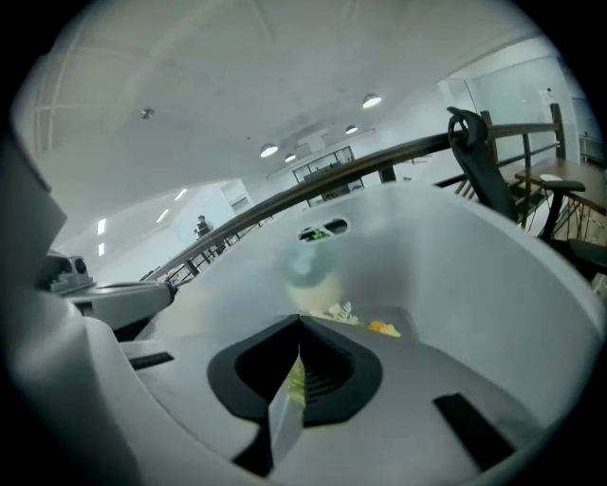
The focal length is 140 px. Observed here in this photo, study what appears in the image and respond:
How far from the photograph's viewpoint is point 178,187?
2398mm

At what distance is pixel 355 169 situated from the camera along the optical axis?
52.0 centimetres

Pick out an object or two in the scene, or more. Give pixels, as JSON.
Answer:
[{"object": "flowers", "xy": [377, 327]}, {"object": "basket", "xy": [474, 275]}]

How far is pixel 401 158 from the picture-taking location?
46.9 centimetres

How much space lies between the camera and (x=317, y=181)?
0.562 m

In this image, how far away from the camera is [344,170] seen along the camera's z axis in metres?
0.527

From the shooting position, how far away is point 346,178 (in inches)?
21.35

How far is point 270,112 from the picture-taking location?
305.2 cm

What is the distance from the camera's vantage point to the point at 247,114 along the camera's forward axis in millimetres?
2747
